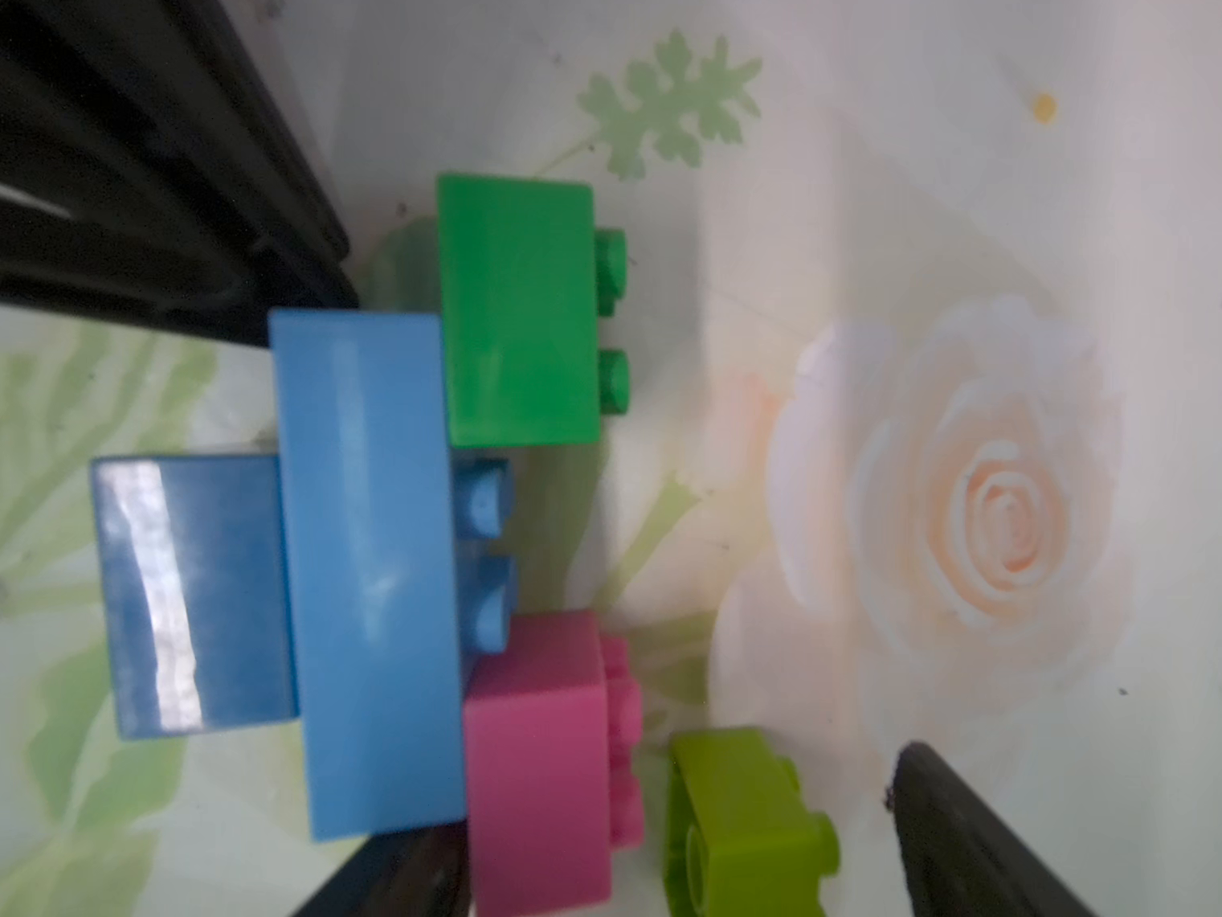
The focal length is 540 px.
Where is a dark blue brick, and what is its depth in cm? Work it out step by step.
Pixel: (190, 595)
Edges: (103, 599), (287, 584)
Apparent size = sqrt((287 - 103)^2 + (599 - 584)^2) = 185 px
Physical size ≈ 2.3 cm
Distance from the camera = focal length * physical size / apparent size = 540 * 2.3 / 185 = 6.7 cm
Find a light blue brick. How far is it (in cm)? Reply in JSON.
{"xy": [365, 570], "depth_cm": 7.1}
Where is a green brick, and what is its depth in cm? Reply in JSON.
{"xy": [517, 312], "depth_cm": 7.3}
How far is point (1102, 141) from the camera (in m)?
0.13
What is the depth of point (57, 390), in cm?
9.1
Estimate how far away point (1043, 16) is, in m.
0.13
